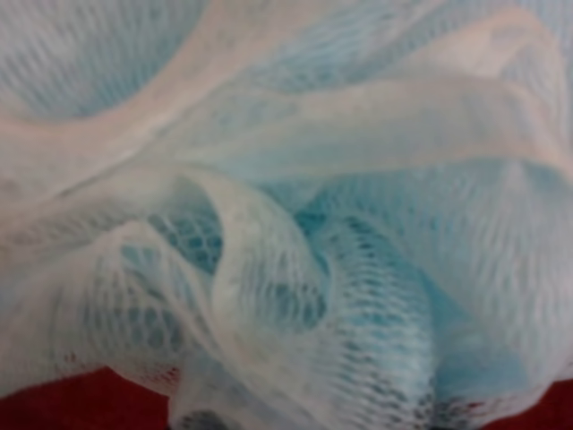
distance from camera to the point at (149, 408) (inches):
9
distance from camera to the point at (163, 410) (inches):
9
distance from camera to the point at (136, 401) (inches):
9
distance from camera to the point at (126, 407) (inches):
9
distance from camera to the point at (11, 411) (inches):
9
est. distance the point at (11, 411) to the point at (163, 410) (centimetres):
6
